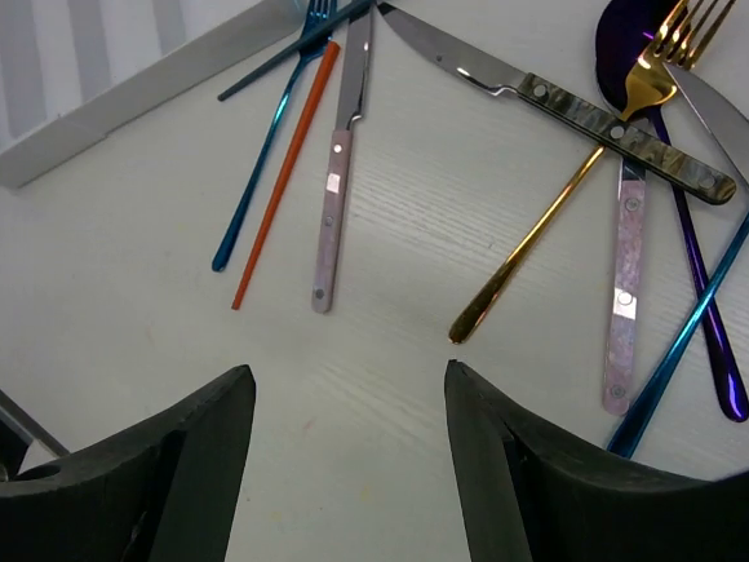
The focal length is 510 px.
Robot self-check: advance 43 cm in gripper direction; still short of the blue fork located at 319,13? No.
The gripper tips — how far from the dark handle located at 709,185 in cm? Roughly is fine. 19 cm.
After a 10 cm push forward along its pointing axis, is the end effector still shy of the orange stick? Yes.
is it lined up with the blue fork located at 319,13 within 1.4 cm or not No.
